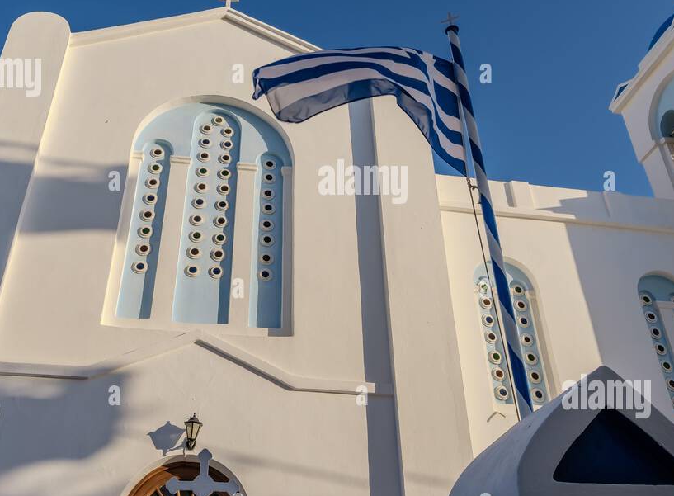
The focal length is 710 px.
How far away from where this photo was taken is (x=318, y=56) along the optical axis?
655cm

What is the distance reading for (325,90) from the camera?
6.41 meters

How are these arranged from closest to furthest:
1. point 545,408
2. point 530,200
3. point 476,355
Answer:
point 545,408 < point 476,355 < point 530,200

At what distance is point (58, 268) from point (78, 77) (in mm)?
2540

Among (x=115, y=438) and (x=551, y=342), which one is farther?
(x=551, y=342)

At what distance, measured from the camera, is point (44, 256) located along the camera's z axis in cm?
688

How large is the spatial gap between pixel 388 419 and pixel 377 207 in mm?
2367

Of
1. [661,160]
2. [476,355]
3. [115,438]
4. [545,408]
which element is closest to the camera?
[545,408]

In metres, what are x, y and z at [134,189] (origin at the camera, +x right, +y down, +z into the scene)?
(-2.13, -0.62, 7.58)

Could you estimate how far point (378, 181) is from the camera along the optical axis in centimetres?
793

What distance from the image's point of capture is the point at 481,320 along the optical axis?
773cm

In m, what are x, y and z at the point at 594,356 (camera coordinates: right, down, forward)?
(2.85, 1.20, 7.86)

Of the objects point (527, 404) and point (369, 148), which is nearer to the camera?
point (527, 404)

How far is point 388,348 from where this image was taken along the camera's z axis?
6.93m

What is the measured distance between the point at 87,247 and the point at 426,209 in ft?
11.5

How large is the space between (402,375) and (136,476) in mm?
2456

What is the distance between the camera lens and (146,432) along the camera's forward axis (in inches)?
241

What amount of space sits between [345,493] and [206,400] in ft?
4.73

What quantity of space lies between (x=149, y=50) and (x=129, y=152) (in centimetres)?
163

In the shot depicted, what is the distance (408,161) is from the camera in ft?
26.7

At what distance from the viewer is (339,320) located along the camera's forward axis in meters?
7.06

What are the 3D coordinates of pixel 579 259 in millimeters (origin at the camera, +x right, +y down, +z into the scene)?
(2945, 140, 8574)
